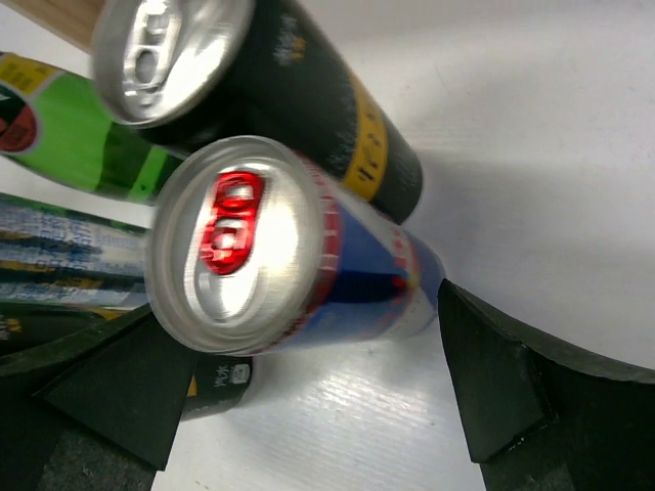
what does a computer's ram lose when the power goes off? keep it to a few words the data stored in it
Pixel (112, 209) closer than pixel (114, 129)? No.
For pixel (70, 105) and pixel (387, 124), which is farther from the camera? Pixel (70, 105).
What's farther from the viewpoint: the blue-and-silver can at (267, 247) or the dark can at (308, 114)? The dark can.
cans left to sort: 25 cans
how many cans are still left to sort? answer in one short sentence there are 25 cans left to sort.
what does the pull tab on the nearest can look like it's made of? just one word metal
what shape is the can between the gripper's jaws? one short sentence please it's a cylinder.
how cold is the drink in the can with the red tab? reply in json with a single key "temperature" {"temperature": "can't tell from the photo"}
